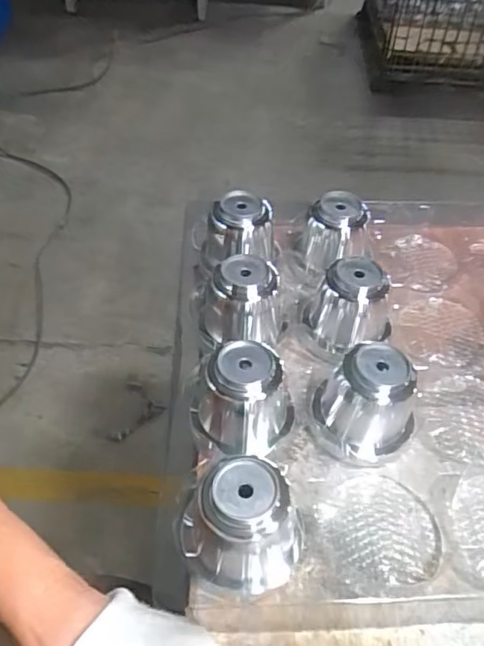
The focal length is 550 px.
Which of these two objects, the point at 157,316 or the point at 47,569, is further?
the point at 157,316

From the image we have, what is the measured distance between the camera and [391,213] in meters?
0.689

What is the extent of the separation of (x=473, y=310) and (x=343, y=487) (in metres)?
0.273

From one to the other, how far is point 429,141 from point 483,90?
50.6 cm

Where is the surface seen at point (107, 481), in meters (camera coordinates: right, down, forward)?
(-0.295, 0.351, 1.226)

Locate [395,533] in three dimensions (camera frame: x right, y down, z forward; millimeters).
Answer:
(121, 166, 427)

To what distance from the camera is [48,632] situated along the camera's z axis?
255mm

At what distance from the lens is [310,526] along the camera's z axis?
433mm

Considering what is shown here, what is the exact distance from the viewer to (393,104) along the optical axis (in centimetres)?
236.3

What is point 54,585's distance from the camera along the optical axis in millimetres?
273

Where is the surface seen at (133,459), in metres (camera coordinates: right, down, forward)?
(-0.247, 0.311, 1.264)

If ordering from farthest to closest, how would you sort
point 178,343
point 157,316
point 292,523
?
point 157,316 → point 178,343 → point 292,523

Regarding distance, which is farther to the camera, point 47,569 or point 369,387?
point 369,387

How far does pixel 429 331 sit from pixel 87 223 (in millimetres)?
1527

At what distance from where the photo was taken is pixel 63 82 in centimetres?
244.5

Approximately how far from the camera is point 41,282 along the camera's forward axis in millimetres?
1732

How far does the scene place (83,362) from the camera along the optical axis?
144.3cm

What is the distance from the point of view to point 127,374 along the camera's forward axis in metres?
1.420

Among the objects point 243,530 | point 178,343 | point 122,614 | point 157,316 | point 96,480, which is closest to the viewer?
point 122,614

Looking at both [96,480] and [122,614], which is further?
[96,480]

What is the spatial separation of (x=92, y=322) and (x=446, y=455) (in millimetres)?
1253

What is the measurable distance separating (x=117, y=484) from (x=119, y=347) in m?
0.387

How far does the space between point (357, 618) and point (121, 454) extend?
96.6 cm
